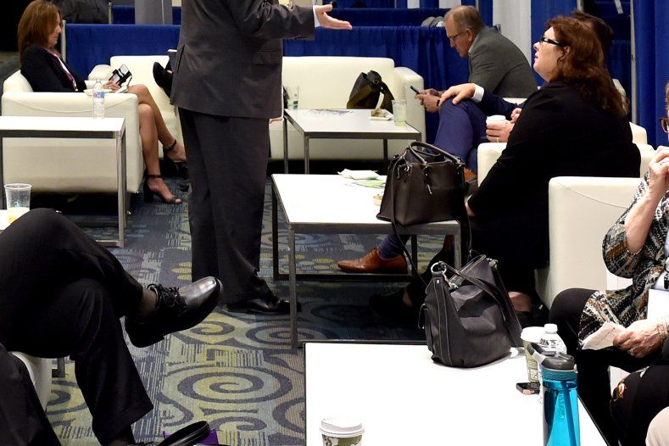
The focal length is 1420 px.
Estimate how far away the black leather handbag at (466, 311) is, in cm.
316.2
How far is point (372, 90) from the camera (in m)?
7.727
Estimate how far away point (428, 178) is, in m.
4.742
